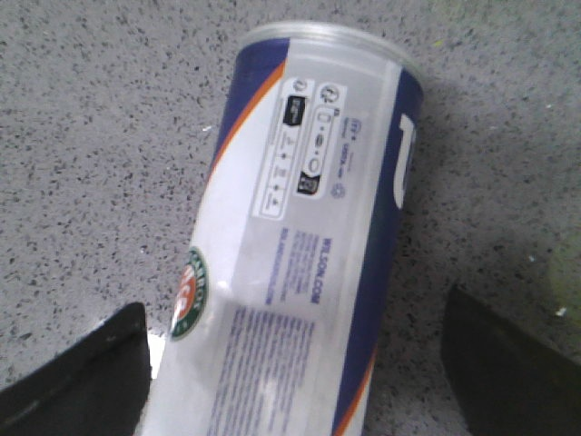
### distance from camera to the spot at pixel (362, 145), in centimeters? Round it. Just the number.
15

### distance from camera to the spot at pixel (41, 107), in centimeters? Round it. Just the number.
23

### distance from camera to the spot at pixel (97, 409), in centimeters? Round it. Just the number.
9

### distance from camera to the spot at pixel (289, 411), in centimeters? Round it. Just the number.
13

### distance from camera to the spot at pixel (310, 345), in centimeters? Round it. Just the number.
14

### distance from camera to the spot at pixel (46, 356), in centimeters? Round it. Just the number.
21

